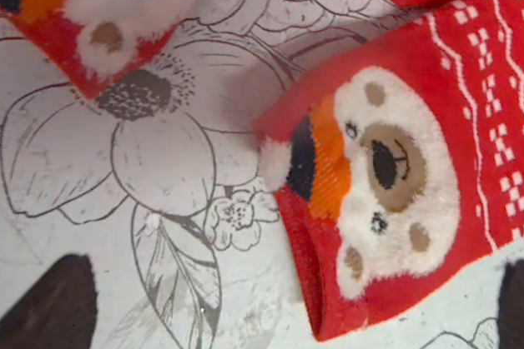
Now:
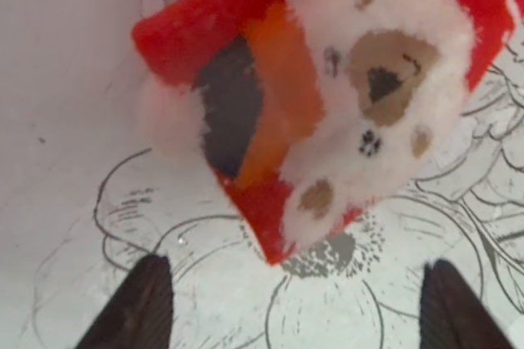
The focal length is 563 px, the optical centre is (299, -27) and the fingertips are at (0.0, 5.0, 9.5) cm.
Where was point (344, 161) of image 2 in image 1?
[120, 2]
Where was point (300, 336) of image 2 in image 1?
[143, 167]
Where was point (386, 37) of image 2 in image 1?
out of view
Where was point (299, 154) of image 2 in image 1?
out of view
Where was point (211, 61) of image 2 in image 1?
out of view
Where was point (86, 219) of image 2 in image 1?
out of view
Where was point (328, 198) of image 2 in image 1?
[117, 34]
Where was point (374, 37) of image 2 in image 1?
out of view
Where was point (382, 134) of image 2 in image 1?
out of view
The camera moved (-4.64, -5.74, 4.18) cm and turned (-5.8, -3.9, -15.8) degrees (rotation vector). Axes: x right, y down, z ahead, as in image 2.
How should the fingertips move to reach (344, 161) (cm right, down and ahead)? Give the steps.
In image 1: (120, 2)
Lens distortion: small
Corrected for the turn = (120, 2) rotated by (5.8, 3.9, 15.8) degrees = (167, -98)
Disparity in y = -98 - 161 = -259 px
Pixels from centre = -98 - (-27) = -71 px
Depth = (focal length × move down - pixels from centre × move ahead) / disparity = (563 × (-5.74) - (-71) × 4.18) / (-259) = (-3231.62 - (-296.78)) / (-259) = -2934.84 / (-259) = 11.3 cm
Right of the camera ≈ 0.9 cm
Down from the camera ≈ 3.5 cm
From the fingertips = (right, down, depth) - fingertips = (0.9, 3.5, 11.3) - (0.0, 5.0, 9.5) = (0.9, -1.5, 1.8) cm
Would the fingertips close on that exact spot? no
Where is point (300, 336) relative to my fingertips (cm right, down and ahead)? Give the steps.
In image 1: (143, 167)
Lens distortion: small
Corrected for the turn = (143, 167) rotated by (5.8, 3.9, 15.8) degrees = (149, 61)
Disparity in y = 61 - 336 = -275 px
Pixels from centre = 61 - (-27) = 88 px
Depth = (focal length × move down - pixels from centre × move ahead) / disparity = (563 × (-5.74) - 88 × 4.18) / (-275) = (-3231.62 - 367.84) / (-275) = -3599.46 / (-275) = 13.1 cm
Right of the camera ≈ 0.0 cm
Down from the camera ≈ 7.9 cm
From the fingertips = (right, down, depth) - fingertips = (0.0, 7.9, 13.1) - (0.0, 5.0, 9.5) = (0.0, 2.9, 3.6) cm
Would the fingertips close on that exact spot? no
